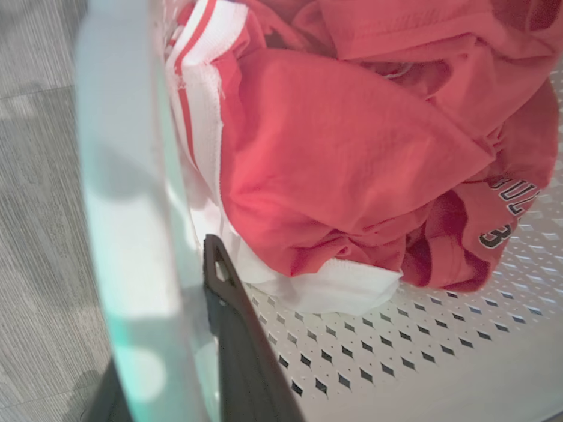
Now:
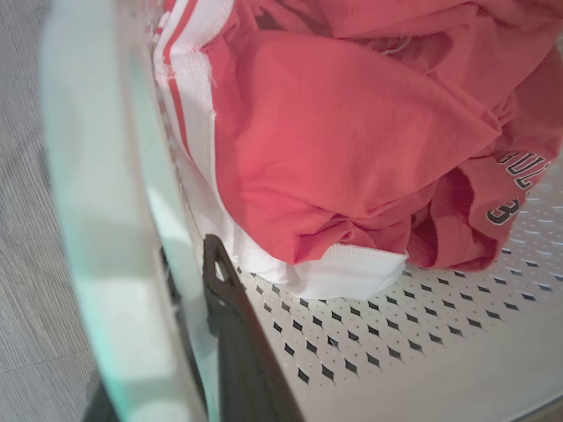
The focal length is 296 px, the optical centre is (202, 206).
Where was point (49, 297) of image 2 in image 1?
[11, 342]
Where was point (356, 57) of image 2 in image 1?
moved
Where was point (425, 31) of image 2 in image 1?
moved
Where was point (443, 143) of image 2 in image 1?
moved
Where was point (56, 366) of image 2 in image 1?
[22, 410]
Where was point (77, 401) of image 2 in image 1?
out of view
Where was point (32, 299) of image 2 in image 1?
out of view
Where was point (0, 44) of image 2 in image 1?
out of view
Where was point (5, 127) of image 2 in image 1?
out of view
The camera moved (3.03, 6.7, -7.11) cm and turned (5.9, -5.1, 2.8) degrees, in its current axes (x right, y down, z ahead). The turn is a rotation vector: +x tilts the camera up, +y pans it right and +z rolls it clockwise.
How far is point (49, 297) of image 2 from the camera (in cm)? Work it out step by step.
Match in image 1: (11, 342)
Lens distortion: small
Corrected for the turn = (11, 342) rotated by (-5.9, 5.1, -2.8) degrees = (45, 381)
Disparity in y = 381 − 297 = 84 px
Pixels from centre = 381 − 206 = 175 px
Depth = (focal length × move down − pixels from centre × move ahead) / disparity = (296 × 6.7 − 175 × (-7.11)) / 84 = (1983.2 − (-1244.25)) / 84 = 3227.45 / 84 = 38.4 cm
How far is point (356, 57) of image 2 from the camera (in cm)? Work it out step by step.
Match in image 1: it moved, so can't triangulate
Depth by eye ≈ 12.0 cm
